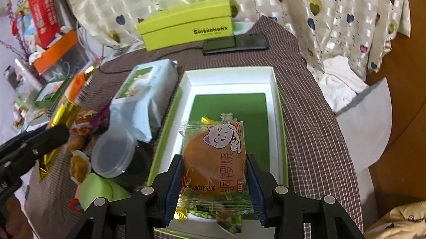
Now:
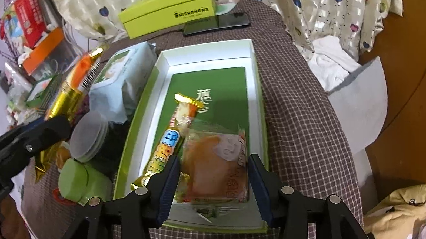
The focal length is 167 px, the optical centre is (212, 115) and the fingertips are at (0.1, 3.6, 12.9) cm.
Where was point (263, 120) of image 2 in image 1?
[283, 147]
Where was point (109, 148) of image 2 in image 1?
[135, 166]
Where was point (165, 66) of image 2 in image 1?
[187, 86]
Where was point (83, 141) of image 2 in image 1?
[108, 158]
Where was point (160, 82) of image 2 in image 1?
[184, 102]
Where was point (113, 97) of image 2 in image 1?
[138, 115]
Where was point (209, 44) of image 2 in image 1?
[232, 69]
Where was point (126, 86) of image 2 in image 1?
[151, 104]
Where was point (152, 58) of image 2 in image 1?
[174, 76]
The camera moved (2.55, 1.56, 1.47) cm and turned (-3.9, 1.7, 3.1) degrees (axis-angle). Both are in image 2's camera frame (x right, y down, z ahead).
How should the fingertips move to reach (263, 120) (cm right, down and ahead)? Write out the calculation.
Match in image 1: (283, 147)
Lens distortion: too large to triangulate
Depth ≈ 14.9 cm
Right of the camera ≈ 4.7 cm
Down from the camera ≈ 0.5 cm
Offset = (right, down, depth) - fingertips = (4.7, 0.5, 14.9) - (0.1, 3.6, 12.9) = (4.6, -3.1, 2.0) cm
Would the fingertips close on that exact spot? no
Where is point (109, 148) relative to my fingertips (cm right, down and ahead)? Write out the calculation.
Match in image 1: (135, 166)
Lens distortion: too large to triangulate
Depth ≈ 16.5 cm
Right of the camera ≈ -12.1 cm
Down from the camera ≈ 4.0 cm
Offset = (right, down, depth) - fingertips = (-12.1, 4.0, 16.5) - (0.1, 3.6, 12.9) = (-12.2, 0.4, 3.6) cm
Would the fingertips close on that exact spot? no
